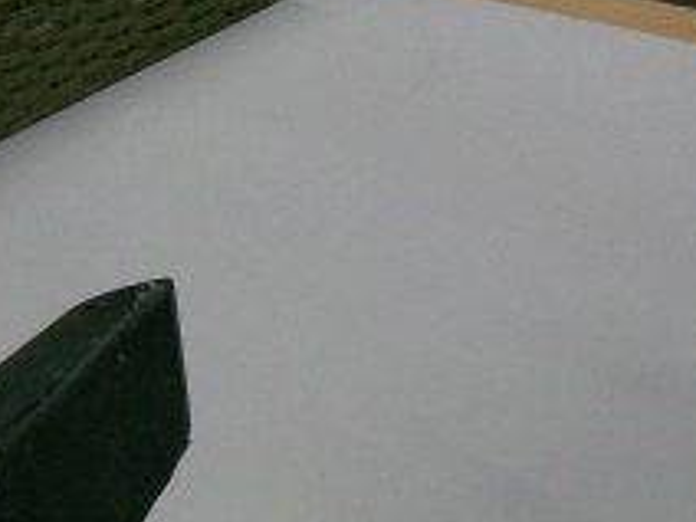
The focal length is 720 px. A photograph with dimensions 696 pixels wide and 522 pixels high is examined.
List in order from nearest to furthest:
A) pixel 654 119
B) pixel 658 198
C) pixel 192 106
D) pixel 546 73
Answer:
1. pixel 658 198
2. pixel 654 119
3. pixel 546 73
4. pixel 192 106

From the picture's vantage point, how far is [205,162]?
391mm

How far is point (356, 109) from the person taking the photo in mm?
409

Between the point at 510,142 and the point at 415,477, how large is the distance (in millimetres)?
196

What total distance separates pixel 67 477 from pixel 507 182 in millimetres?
289

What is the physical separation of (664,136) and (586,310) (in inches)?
5.18

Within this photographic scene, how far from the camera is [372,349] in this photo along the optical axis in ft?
0.89

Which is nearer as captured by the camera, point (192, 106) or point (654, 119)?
point (654, 119)

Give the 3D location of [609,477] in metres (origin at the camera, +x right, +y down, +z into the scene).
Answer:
(0.081, 0.068, 0.213)

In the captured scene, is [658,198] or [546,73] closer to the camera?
[658,198]

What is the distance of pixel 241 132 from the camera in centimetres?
40.9

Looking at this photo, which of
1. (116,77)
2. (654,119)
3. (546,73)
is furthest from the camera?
(116,77)

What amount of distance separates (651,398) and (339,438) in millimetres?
107

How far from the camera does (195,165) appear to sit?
0.39m

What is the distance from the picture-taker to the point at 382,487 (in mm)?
226

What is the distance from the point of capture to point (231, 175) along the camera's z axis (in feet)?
1.24

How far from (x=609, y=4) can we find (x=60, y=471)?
1.702 ft

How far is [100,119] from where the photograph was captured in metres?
0.45

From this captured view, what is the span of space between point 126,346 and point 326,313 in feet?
0.69

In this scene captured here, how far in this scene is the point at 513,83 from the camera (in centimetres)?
40.5

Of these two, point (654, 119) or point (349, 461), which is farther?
point (654, 119)

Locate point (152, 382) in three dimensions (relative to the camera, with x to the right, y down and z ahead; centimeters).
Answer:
(-2.2, 1.4, 8.7)

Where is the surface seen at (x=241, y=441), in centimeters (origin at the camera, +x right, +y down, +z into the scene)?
(-3.5, 6.2, 25.1)
